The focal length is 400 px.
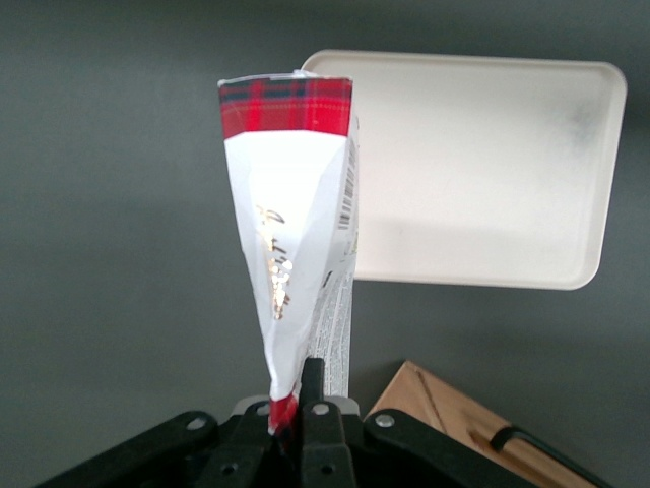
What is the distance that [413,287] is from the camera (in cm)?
50.0

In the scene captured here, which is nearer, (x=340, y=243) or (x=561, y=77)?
(x=340, y=243)

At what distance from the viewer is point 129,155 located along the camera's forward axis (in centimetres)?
48.7

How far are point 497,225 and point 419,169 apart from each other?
11.8 centimetres

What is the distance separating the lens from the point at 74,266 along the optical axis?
51.2cm

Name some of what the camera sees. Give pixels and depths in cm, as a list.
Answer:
- red cookie box (295, 234): 10.8 cm

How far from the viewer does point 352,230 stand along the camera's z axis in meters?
0.15

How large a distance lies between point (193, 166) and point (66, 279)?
9.03 inches

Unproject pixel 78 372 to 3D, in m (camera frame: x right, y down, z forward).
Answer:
(-0.341, 0.169, 0.536)

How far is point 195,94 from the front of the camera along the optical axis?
1.551 feet

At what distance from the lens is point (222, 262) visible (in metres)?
0.51

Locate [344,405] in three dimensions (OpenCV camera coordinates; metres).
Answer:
(0.006, 0.053, 0.133)

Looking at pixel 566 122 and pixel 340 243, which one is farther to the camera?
pixel 566 122

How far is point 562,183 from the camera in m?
0.47

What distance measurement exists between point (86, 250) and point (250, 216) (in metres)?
0.49

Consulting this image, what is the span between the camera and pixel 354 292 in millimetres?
504

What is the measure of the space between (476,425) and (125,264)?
48.4cm

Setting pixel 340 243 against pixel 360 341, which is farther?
pixel 360 341
